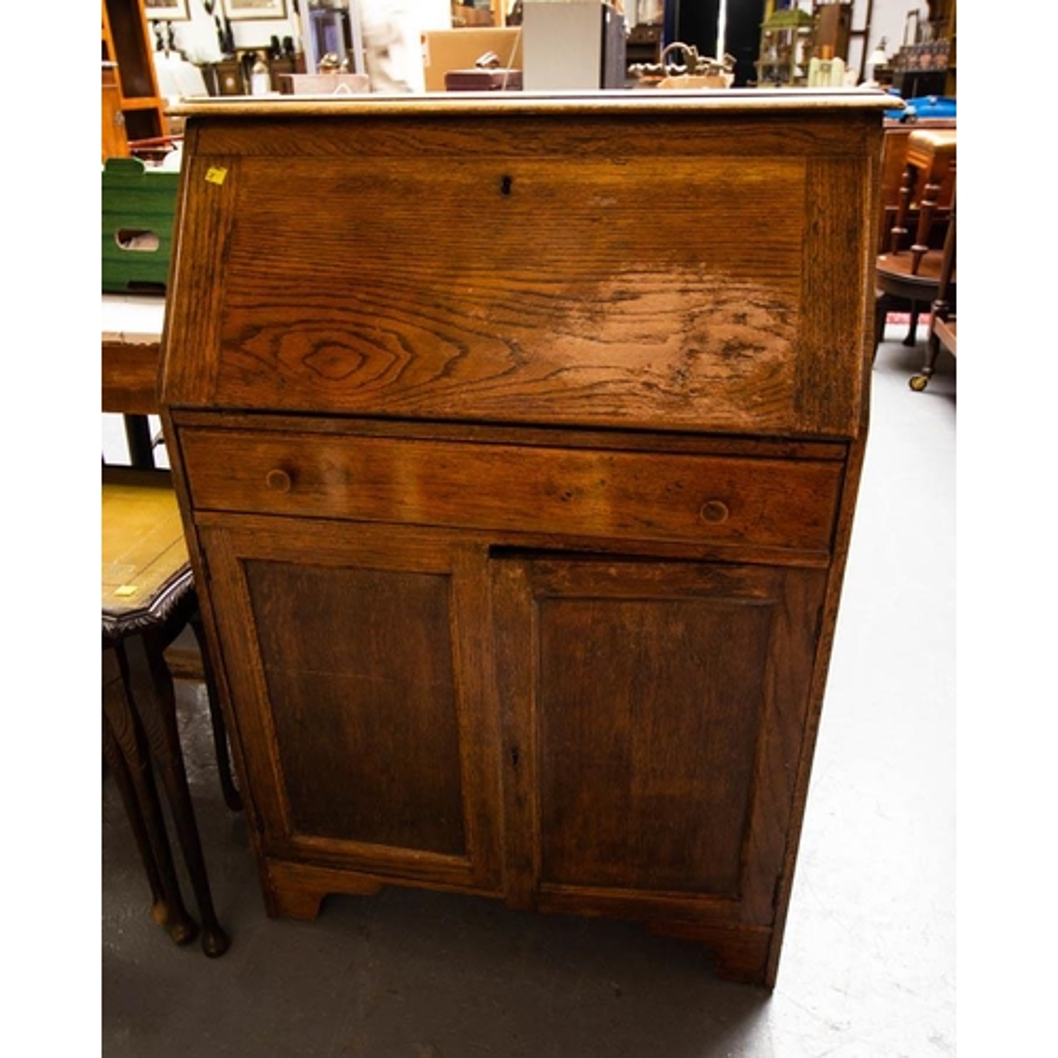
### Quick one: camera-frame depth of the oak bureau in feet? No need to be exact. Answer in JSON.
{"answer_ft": 5}

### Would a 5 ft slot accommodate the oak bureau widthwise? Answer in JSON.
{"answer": true}

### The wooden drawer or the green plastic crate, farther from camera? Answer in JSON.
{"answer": "green plastic crate"}

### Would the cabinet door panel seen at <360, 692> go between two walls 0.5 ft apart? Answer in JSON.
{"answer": false}

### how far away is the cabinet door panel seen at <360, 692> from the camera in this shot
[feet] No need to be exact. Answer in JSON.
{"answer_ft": 6}

